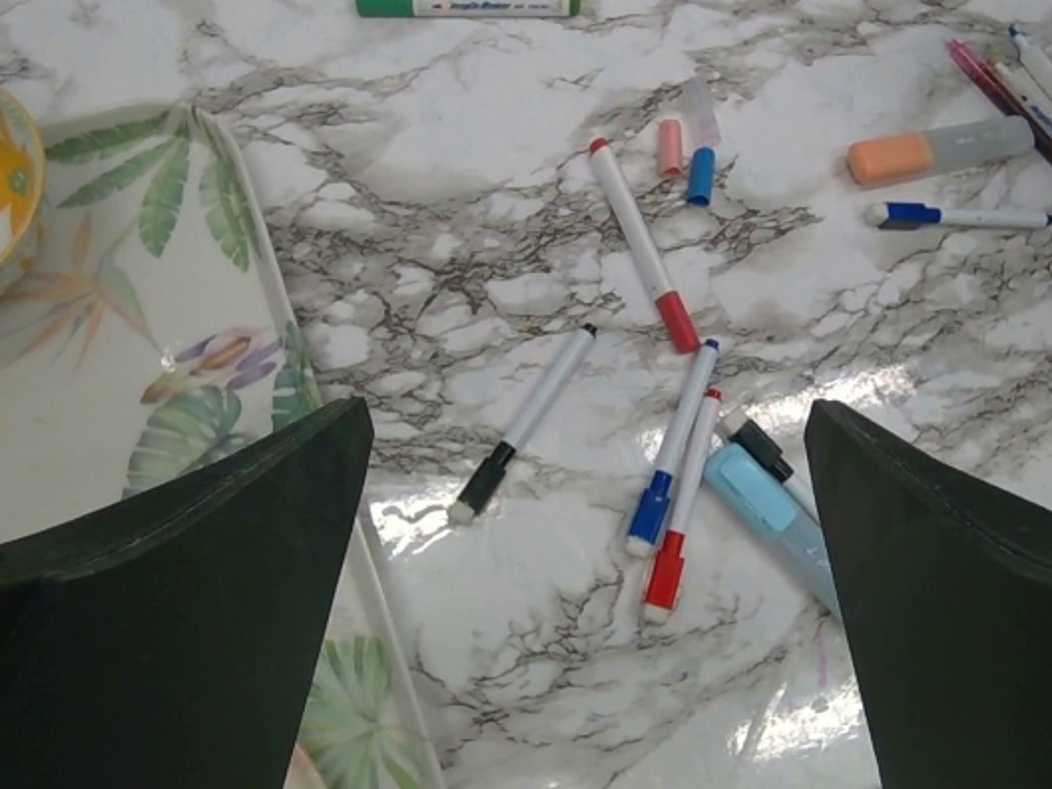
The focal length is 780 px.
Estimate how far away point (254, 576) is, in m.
0.10
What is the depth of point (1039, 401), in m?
0.41
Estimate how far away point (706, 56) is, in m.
0.45
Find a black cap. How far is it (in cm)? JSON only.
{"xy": [485, 481], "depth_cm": 35.0}
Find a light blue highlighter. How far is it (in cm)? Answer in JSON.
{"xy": [772, 515], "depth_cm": 35.9}
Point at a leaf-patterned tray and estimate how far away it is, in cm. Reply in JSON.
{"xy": [277, 311], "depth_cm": 36.0}
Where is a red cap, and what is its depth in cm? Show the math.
Pixel: (664, 574)
Edge pixels: (658, 608), (677, 533)
Size in the image = sqrt((677 - 658)**2 + (608 - 533)**2) = 77 px
Actual size ~ 3.4 cm
Depth = focal length * actual size / size in the image = 780 * 3.4 / 77 = 34.4 cm
